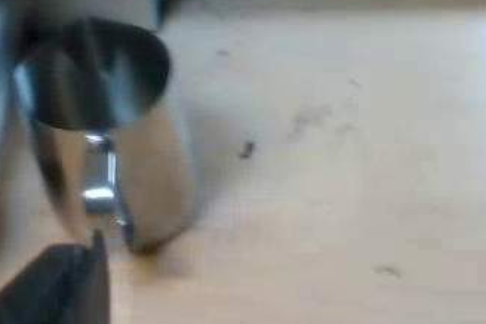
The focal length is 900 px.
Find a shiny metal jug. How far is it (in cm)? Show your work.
Pixel: (95, 85)
Edges: (81, 22), (138, 251)
Size in the image = sqrt((138 - 81)^2 + (251 - 22)^2) = 236 px
Actual size: about 11.6 cm
Depth = focal length * actual size / size in the image = 900 * 11.6 / 236 = 44.2 cm
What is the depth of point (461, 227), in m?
0.461
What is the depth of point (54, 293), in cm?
9.8
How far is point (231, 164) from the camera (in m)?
0.494
